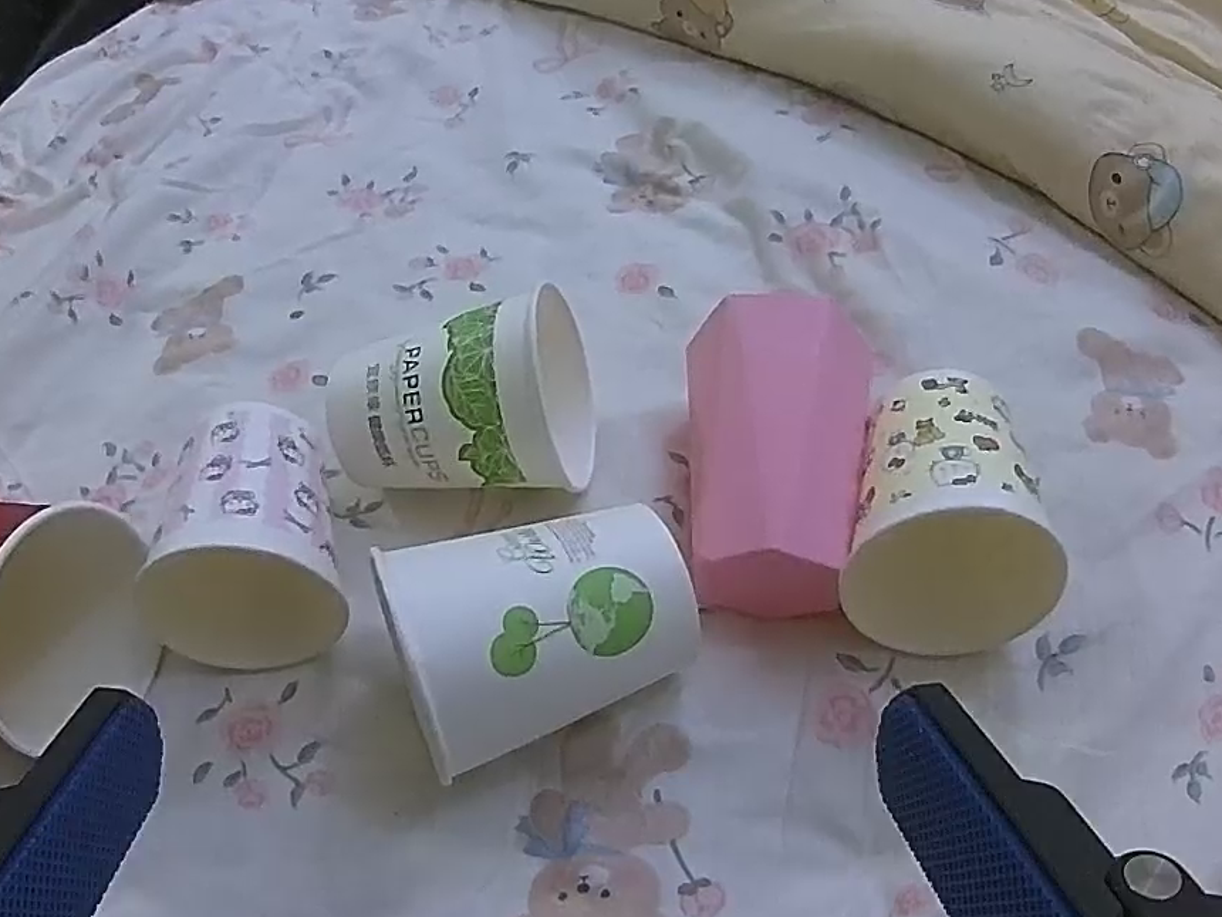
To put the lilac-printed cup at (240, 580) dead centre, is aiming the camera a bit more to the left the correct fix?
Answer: yes
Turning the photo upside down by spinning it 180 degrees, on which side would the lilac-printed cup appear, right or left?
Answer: right
